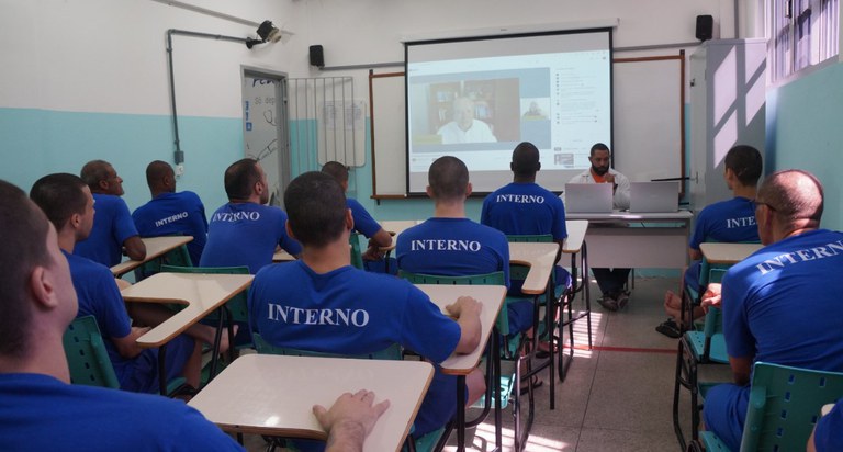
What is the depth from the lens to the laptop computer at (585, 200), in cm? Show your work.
Edge pixels: (563, 198), (613, 198)
Physical size parallel to the image plane ≈ 38.5 cm
Size in pixels = 613 − 563 = 50 px
Focal length ≈ 670 px
Depth = focal length × physical size ÷ size in pixels = 670 × 38.5 ÷ 50 = 515.9 cm
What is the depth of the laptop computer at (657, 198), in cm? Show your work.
Edge pixels: (629, 195), (679, 195)
Physical size parallel to the image plane ≈ 37.7 cm
Size in pixels = 679 − 629 = 50 px
Depth = focal length × physical size ÷ size in pixels = 670 × 37.7 ÷ 50 = 505.2 cm
